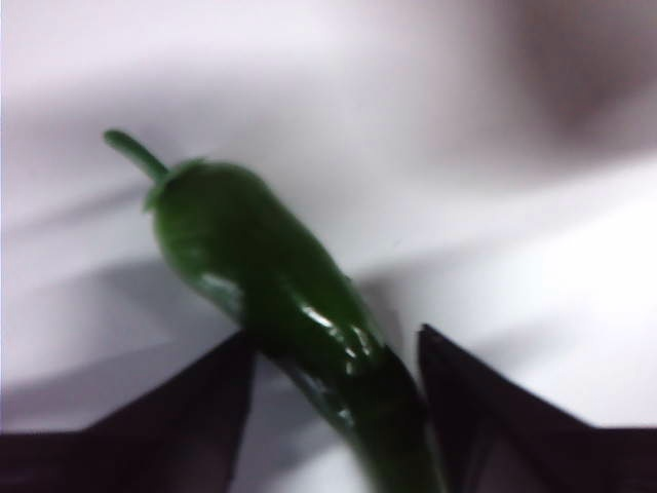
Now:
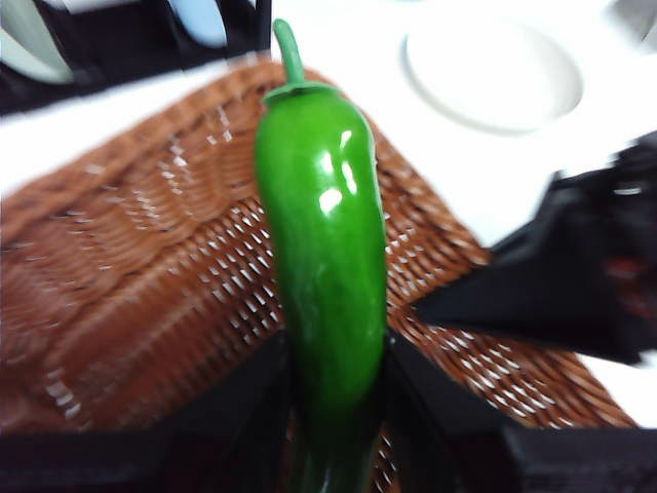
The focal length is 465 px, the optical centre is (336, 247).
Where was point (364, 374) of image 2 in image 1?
moved
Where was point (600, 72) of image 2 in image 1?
out of view
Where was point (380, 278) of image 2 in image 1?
moved
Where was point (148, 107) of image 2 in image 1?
out of view
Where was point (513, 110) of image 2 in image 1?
out of view
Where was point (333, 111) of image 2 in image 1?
moved
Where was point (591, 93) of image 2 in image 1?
out of view
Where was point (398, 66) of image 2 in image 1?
out of view
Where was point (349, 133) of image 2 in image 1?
moved
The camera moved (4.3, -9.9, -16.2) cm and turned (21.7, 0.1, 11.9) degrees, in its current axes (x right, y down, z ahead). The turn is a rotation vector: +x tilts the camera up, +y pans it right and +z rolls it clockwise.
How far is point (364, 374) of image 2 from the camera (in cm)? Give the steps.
In image 1: it moved, so can't triangulate
Estimated depth ≈ 11.0 cm
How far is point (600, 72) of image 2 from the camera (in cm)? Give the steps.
In image 1: out of view, so can't triangulate
Estimated depth ≈ 56.1 cm
